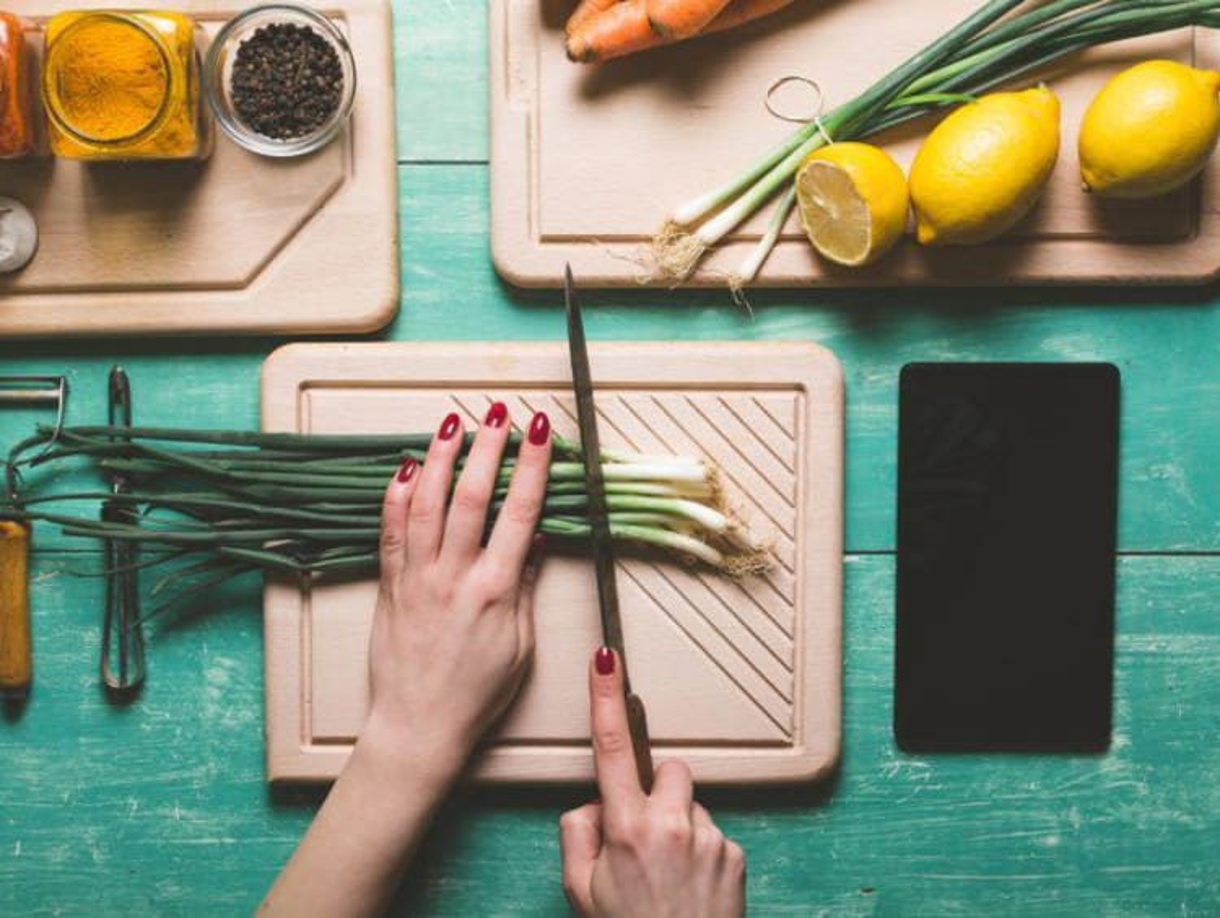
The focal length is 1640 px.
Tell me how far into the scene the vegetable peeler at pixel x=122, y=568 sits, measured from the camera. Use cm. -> about 82.7 cm
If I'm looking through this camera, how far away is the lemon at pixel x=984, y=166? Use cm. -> about 76.0 cm
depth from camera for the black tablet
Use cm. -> about 84.4 cm
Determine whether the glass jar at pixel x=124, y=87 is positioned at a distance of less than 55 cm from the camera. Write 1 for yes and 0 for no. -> 0
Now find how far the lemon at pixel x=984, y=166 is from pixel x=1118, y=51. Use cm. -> about 11.8 cm
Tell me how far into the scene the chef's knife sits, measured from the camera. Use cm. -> about 80.7 cm
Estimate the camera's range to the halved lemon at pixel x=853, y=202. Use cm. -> about 77.8 cm
